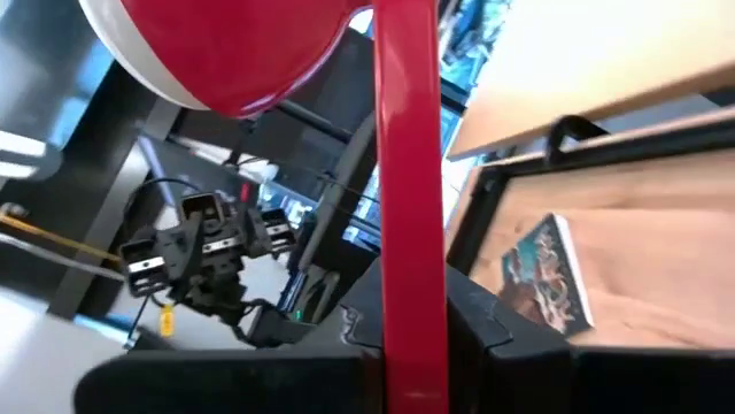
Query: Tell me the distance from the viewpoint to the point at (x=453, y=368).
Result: The depth of the point at (x=453, y=368) is 0.07 metres.
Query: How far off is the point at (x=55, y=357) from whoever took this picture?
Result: The range from the camera to the point at (x=55, y=357) is 2.63 metres.
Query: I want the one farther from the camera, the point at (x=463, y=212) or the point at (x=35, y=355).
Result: Looking at the point at (x=463, y=212) and the point at (x=35, y=355), the one further back is the point at (x=35, y=355).
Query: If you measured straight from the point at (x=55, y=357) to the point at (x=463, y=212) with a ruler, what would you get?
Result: The estimated distance from the point at (x=463, y=212) to the point at (x=55, y=357) is 3.26 metres.
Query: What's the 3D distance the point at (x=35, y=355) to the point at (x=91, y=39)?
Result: The direct distance between the point at (x=35, y=355) and the point at (x=91, y=39) works out to 2.24 metres.
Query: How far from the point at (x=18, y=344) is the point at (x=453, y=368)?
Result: The Euclidean distance from the point at (x=453, y=368) to the point at (x=18, y=344) measures 3.67 metres.
